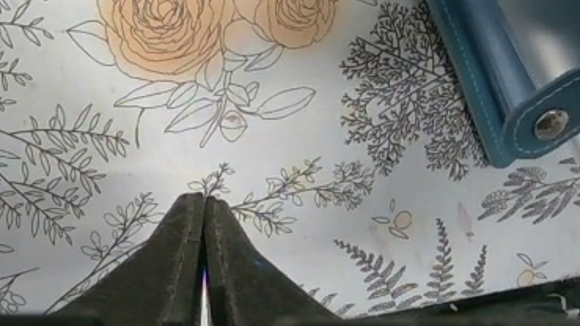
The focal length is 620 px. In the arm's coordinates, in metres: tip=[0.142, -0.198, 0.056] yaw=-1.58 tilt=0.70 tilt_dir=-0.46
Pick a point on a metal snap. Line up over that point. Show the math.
Metal snap: pixel (552, 123)
Where the gripper would land: (155, 163)
Offset right in the image ≈ 0.096 m
Offset up in the image ≈ 0.018 m
Image right, in the arm's axes = (cos(yaw), sin(yaw)) = (cos(-1.58), sin(-1.58)) = (-0.009, -1.000)
Image up, in the arm's axes = (-sin(yaw), cos(yaw)) = (1.000, -0.009)
Move = offset right × image right + offset up × image up = 0.096 × (-0.009, -1.000) + 0.018 × (1.000, -0.009) = (0.017, -0.096) m
New position = tip + move = (0.142, -0.198) + (0.017, -0.096) = (0.159, -0.294) m
Length of the move = √(0.017² + (-0.096)²) = 0.097 m
Lined up already (within 0.02 m)? 0.097 ≥ 0.02, so no
